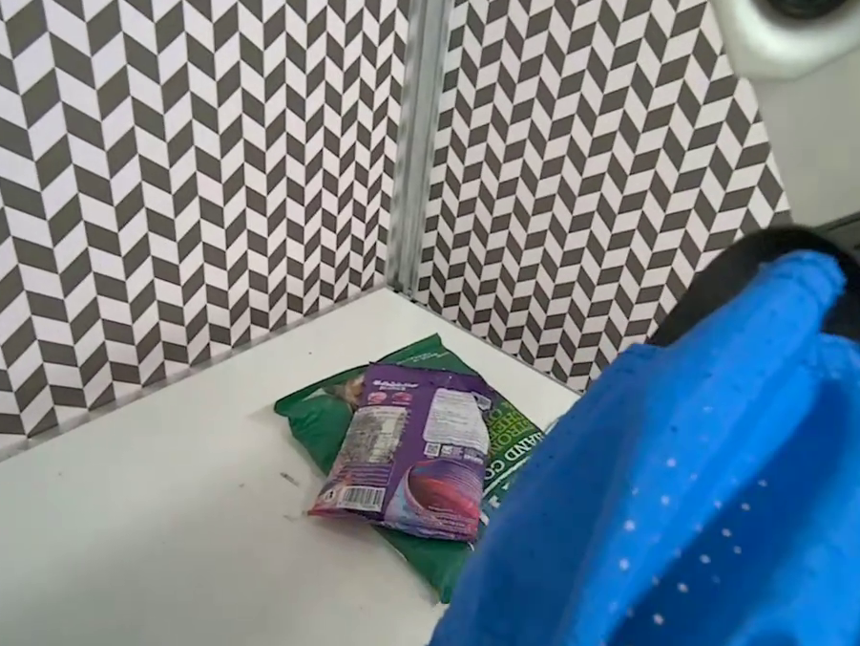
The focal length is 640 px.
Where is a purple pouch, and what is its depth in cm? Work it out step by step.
Position in the image: (408, 468)
Edges: (343, 442), (485, 460)
Size in pixels = √((485 − 343)² + (460 − 442)²) = 143 px
True size ≈ 12.0 cm
Distance from the camera = focal length × true size ÷ size in pixels = 640 × 12.0 ÷ 143 = 53.7 cm
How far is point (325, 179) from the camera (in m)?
0.684
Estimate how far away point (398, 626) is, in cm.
45.5
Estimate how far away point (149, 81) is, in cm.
48.5
